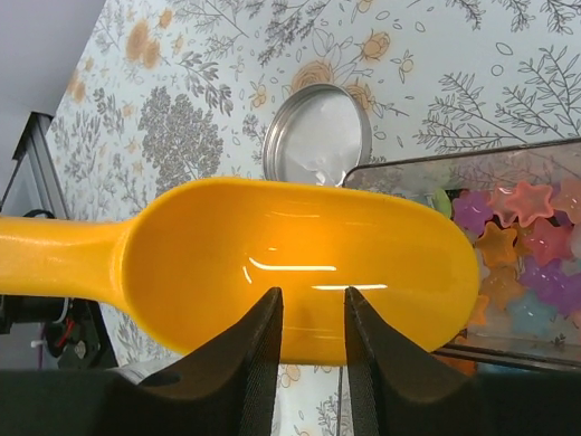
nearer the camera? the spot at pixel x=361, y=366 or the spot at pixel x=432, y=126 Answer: spot at pixel x=361, y=366
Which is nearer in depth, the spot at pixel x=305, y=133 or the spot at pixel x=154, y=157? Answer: spot at pixel x=305, y=133
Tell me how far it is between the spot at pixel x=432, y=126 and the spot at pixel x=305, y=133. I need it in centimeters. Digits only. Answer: 9.7
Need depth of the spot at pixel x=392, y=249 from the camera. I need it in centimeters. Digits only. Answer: 15.1
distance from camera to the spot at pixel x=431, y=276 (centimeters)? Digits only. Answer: 15.1
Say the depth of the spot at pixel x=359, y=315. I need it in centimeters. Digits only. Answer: 11.2
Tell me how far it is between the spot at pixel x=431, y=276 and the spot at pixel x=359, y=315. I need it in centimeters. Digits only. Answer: 5.1
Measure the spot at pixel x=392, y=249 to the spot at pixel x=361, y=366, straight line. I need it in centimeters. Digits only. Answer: 6.7
